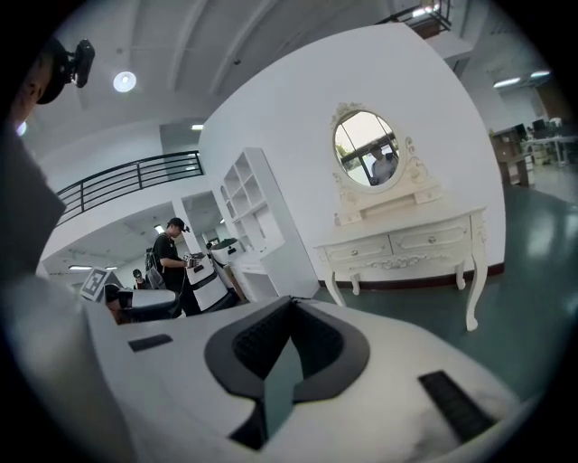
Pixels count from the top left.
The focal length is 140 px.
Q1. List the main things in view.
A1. Vanity, oval mirror, white shelves, people, black railing, ceiling lights, gripper

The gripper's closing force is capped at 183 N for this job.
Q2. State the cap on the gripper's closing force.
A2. 183 N

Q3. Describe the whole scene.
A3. A fisheye view shows a bright indoor space with high white ceilings, a dark green floor and an upper level with a black railing. A cream vanity with carved details and a mirror stands against a white wall, next to a white shelving unit. On the left, a person in dark clothes and a cap stands by some equipment, and the black-and-white gripper fills the foreground.

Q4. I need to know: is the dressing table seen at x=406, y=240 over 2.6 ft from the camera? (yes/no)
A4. no

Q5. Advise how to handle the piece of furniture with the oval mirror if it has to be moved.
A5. Lift it upright, protecting the mirror and legs.

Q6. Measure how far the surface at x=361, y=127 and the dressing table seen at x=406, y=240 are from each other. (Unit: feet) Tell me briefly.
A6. My estimate is 2.7 ft.

